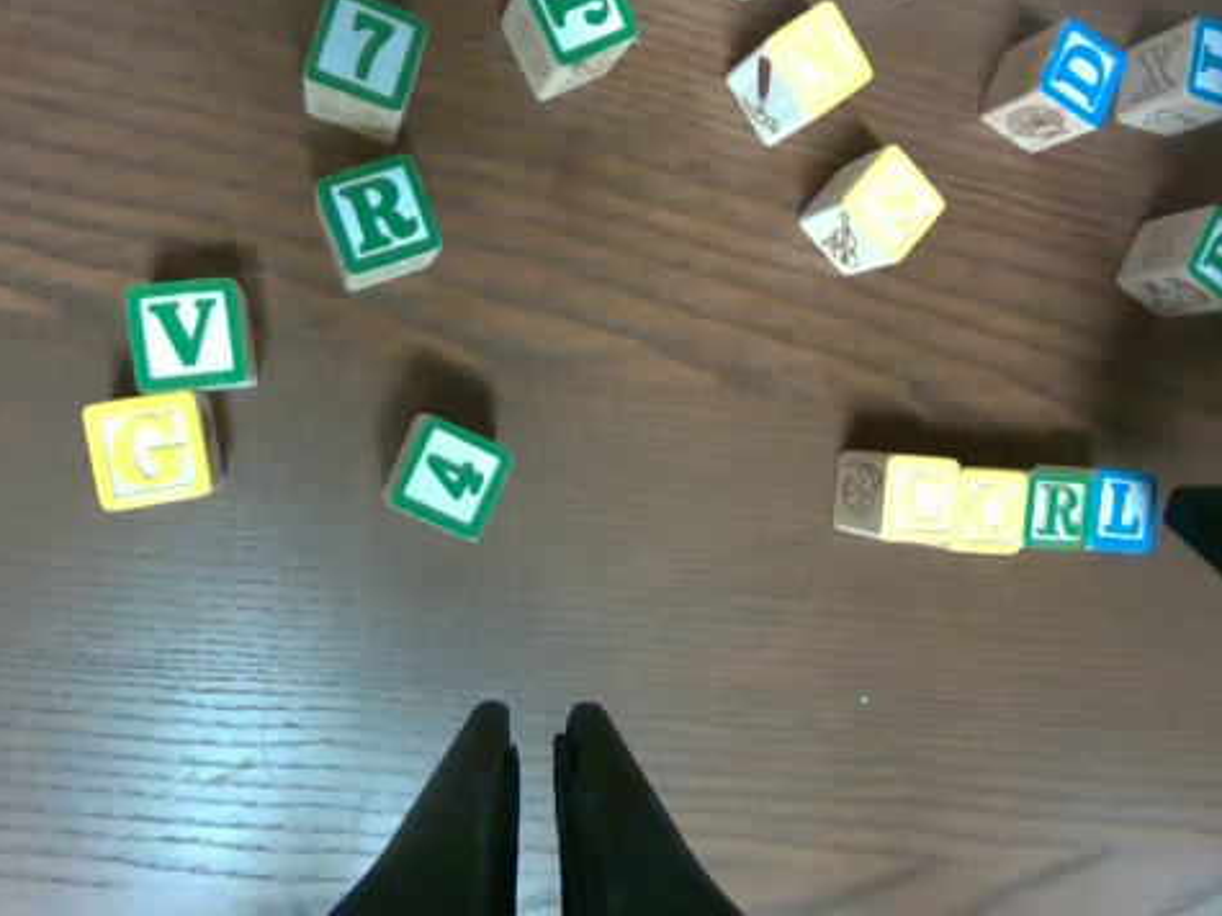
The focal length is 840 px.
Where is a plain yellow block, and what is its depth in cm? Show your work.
Position in the image: (991, 505)
Edges: (986, 554), (993, 472)
Span in the image = sqrt((993 - 986)^2 + (554 - 472)^2) = 82 px
Physical span: about 3.0 cm
Distance = focal length * physical span / span in the image = 840 * 3.0 / 82 = 30.7 cm
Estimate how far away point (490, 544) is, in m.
0.290
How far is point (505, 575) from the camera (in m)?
0.291
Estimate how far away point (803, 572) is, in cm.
31.8
